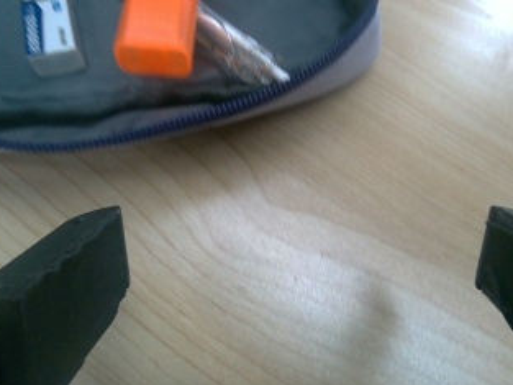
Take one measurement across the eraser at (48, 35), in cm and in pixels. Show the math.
True size ≈ 1.8 cm
Endpoints: (25, 41), (75, 30)
Size in the image = √((75 - 25)² + (41 - 30)²) = 51 px
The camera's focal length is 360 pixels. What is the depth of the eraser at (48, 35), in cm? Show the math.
Depth = focal length · true size / size in the image = 360 · 1.8 / 51 = 12.7 cm
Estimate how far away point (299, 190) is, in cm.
13.7
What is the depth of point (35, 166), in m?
0.133
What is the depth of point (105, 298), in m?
0.077
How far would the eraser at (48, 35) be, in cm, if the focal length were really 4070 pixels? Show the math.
Depth = focal length · true size / size in the image = 4070 · 1.8 / 51 = 143.6 cm
